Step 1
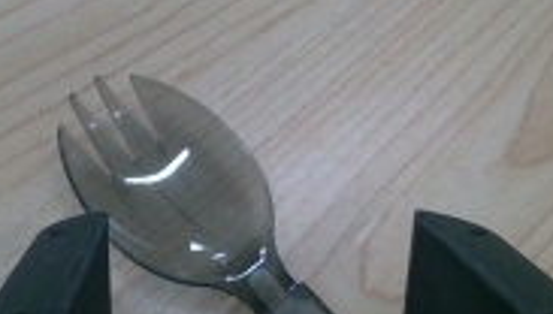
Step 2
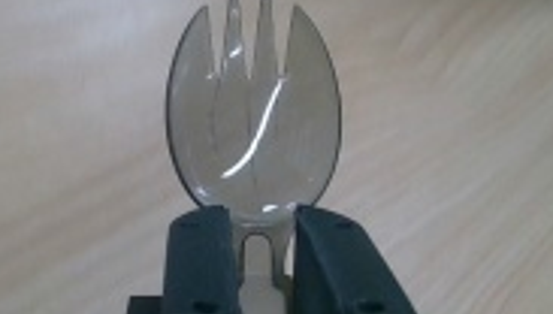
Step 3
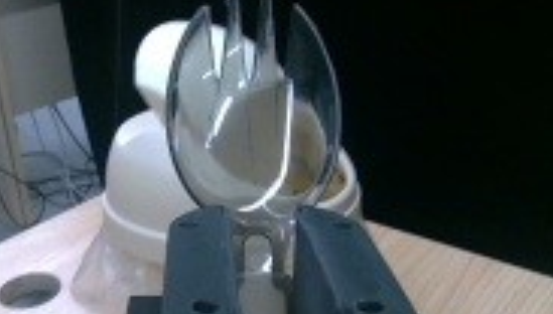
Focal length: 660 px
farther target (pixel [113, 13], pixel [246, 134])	pixel [113, 13]
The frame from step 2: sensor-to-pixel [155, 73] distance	0.271 metres
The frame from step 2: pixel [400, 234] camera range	0.239 metres
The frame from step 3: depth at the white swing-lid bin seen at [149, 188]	0.293 metres
